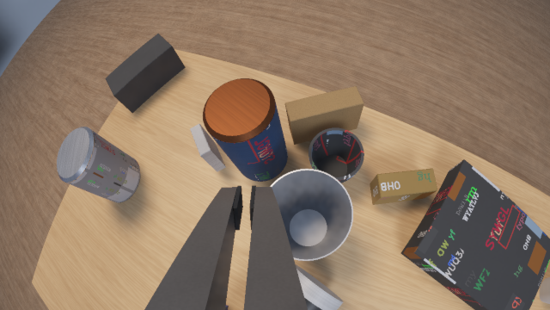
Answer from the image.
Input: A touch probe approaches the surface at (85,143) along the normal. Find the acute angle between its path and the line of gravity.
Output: ~2°.
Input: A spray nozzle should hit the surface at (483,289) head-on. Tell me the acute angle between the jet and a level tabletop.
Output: ~90°.
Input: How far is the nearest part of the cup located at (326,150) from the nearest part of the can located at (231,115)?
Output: ~2.8 cm.
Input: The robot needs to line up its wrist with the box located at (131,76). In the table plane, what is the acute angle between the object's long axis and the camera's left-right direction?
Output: ~42°.
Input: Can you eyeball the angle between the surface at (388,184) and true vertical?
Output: ~90°.
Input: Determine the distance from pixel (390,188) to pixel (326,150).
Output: ~8.9 cm.
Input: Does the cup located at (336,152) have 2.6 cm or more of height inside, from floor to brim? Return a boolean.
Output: True
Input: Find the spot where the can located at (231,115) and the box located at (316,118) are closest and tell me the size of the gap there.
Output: ~1.1 cm.
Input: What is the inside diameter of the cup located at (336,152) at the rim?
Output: ~5.2 cm.
